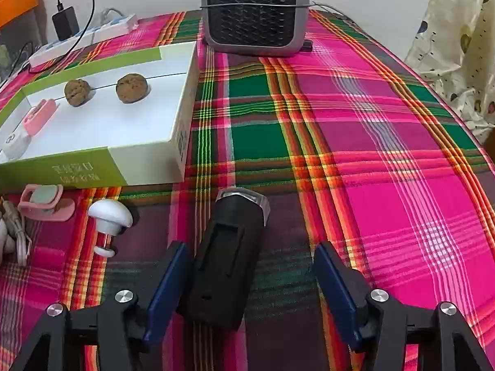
In a pixel editor, which arrow, right or left, would you hold to drag a marker placed on the white mushroom knob at pixel [110, 217] over to the black torch-like cylinder at pixel [228, 260]?
right

If the black torch-like cylinder at pixel [228, 260] were moved halfway toward the white mushroom knob at pixel [110, 217], would it then be right of the white mushroom knob at pixel [110, 217] in the camera's view?
yes

